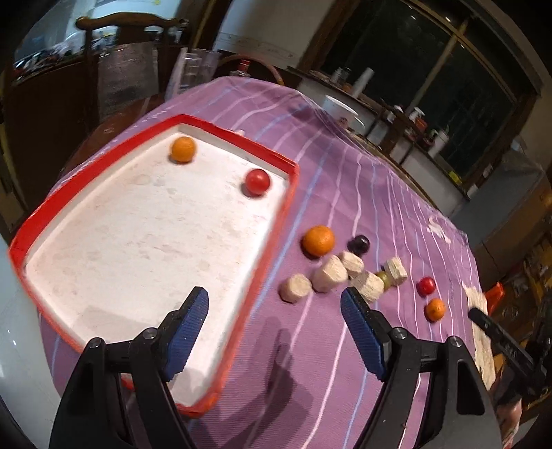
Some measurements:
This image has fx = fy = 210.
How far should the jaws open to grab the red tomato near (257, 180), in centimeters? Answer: 2.9 cm.
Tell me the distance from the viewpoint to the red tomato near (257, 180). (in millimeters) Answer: 237 mm.
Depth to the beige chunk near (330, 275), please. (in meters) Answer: 0.189 m.
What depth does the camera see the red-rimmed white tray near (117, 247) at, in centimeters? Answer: 14.6 cm.
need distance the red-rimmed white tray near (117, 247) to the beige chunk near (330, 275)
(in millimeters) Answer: 193 mm.
